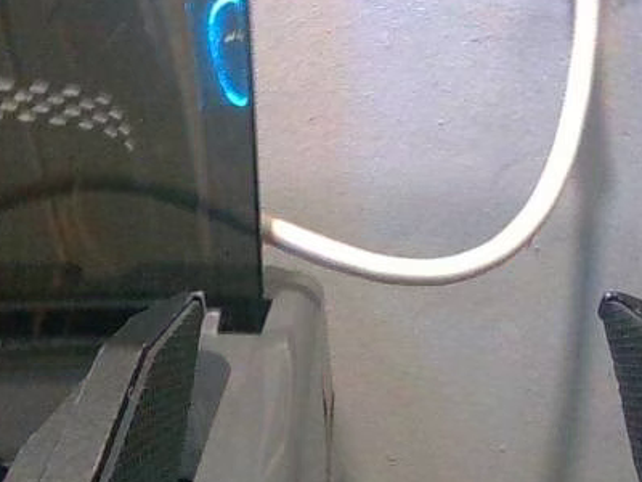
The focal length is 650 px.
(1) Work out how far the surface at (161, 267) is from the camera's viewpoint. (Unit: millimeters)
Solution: I'd estimate 400 mm.
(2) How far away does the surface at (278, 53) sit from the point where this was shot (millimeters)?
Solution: 533 mm.
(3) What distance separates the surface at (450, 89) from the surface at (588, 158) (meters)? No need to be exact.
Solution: Roughly 0.13 m.
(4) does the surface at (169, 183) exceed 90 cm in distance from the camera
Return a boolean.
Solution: False
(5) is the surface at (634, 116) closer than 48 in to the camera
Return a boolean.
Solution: True
